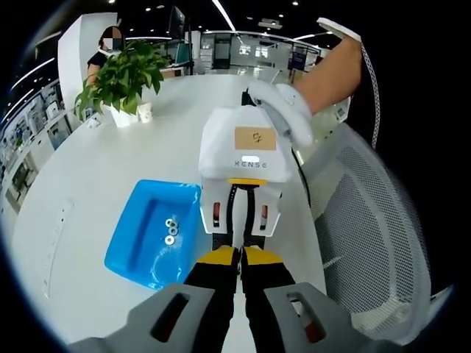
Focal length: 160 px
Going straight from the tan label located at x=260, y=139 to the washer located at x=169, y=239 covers 22 cm.
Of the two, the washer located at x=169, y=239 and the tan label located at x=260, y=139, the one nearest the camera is the tan label.
